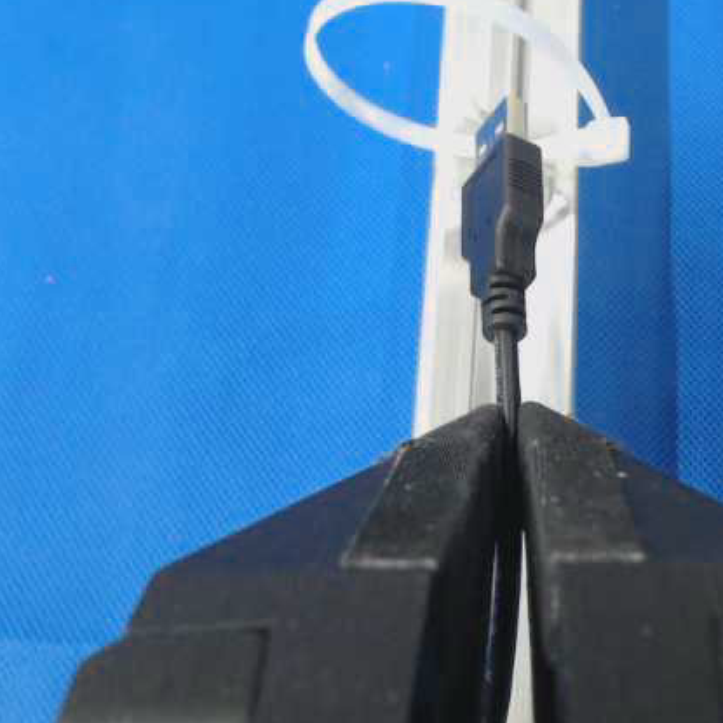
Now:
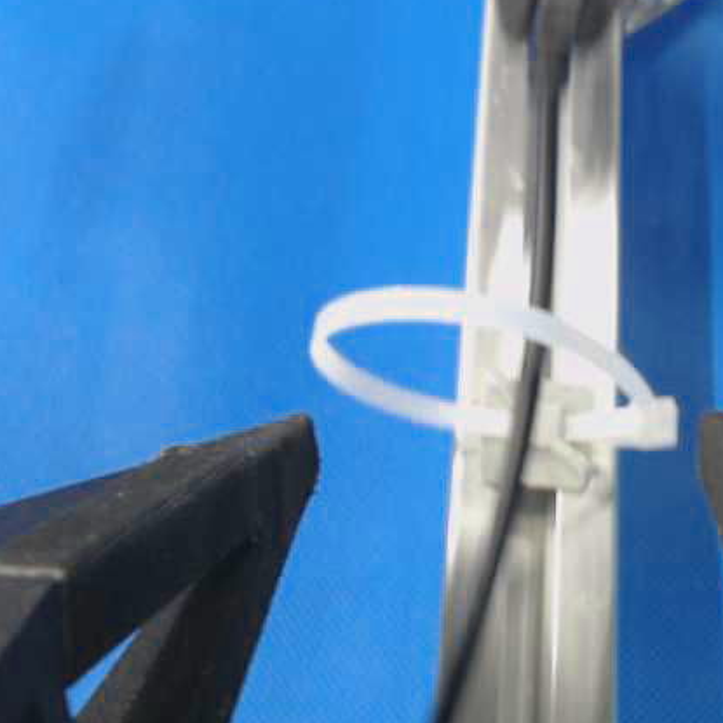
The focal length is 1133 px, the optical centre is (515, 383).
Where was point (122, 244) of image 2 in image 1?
[131, 28]
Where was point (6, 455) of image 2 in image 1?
[30, 207]
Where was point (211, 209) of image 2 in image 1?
out of view
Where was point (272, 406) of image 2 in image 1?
[271, 165]
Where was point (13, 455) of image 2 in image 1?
[37, 207]
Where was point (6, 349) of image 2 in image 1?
[27, 117]
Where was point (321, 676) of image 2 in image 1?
[318, 387]
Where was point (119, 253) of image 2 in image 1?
[128, 35]
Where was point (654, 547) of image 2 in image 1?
[615, 282]
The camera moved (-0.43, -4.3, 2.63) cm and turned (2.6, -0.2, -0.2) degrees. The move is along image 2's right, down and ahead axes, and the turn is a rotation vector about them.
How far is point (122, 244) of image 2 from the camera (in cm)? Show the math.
Same point in image 1: (131, 28)
Lens distortion: small
Corrected for the turn = (131, 28) rotated by (-2.6, 0.2, 0.2) degrees = (142, 83)
Shift in y = 83 - 244 = -161 px
Pixels from centre = 83 - 383 = -300 px
Depth = (focal length * move down - pixels from centre * move ahead) / shift = (1133 * (-4.3) - (-300) * 2.63) / (-161) = (-4871.9 - (-789)) / (-161) = -4082.9 / (-161) = 25.4 cm
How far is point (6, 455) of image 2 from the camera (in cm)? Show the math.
Same point in image 1: (30, 207)
Lens distortion: small
Corrected for the turn = (30, 207) rotated by (-2.6, 0.2, 0.2) degrees = (38, 258)
Shift in y = 258 - 455 = -197 px
Pixels from centre = 258 - 383 = -125 px
Depth = (focal length * move down - pixels from centre * move ahead) / shift = (1133 * (-4.3) - (-125) * 2.63) / (-197) = (-4871.9 - (-328.75)) / (-197) = -4543.15 / (-197) = 23.1 cm
